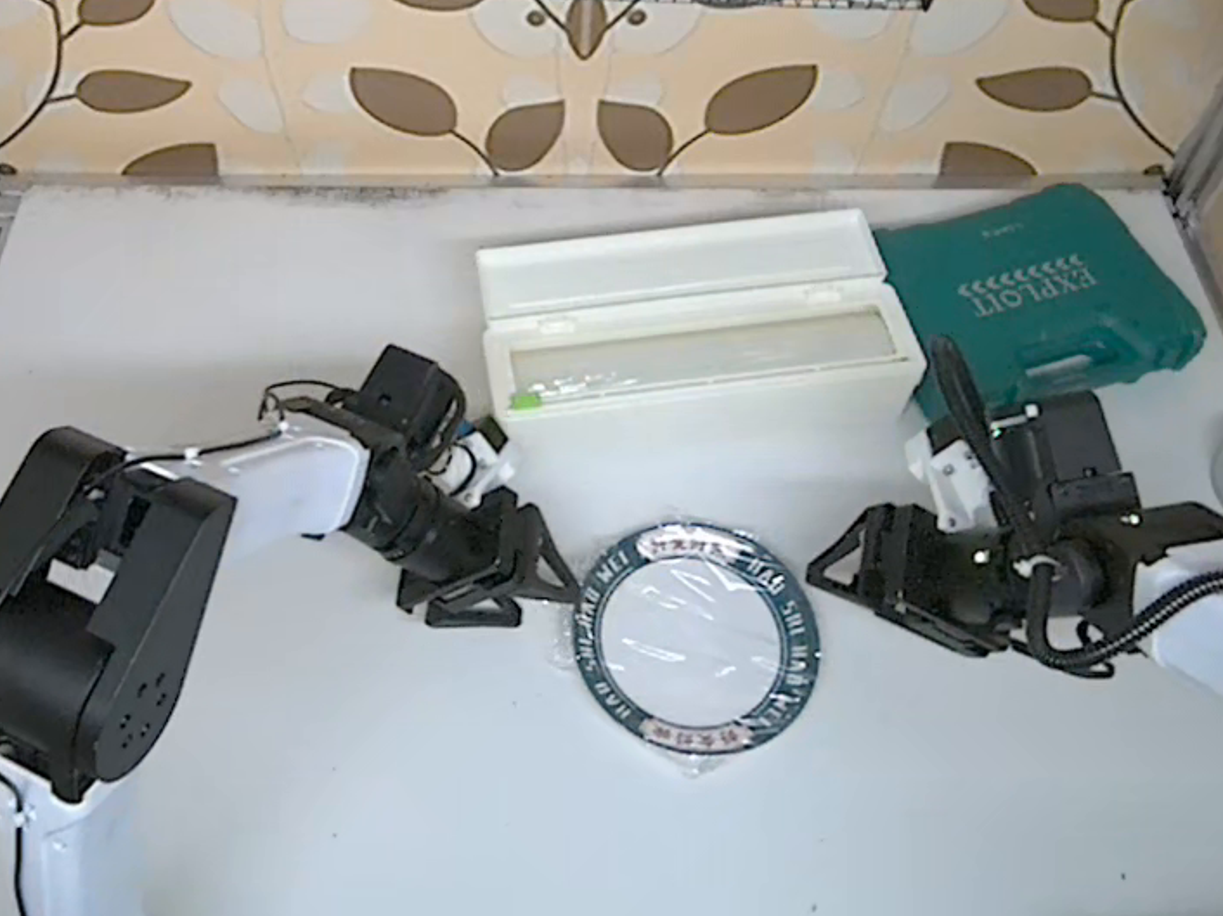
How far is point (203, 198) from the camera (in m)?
1.23
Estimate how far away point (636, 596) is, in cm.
95.0
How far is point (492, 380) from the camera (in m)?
0.99
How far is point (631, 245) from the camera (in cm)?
106.2
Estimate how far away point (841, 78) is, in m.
1.18
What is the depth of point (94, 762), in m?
0.51
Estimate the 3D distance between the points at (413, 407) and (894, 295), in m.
0.45
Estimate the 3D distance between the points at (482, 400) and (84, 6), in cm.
50.3
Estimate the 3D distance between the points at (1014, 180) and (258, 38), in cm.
73.2
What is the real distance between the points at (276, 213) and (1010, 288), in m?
0.66
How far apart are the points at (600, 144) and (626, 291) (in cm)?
24.1
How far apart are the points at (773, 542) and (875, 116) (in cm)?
45.9
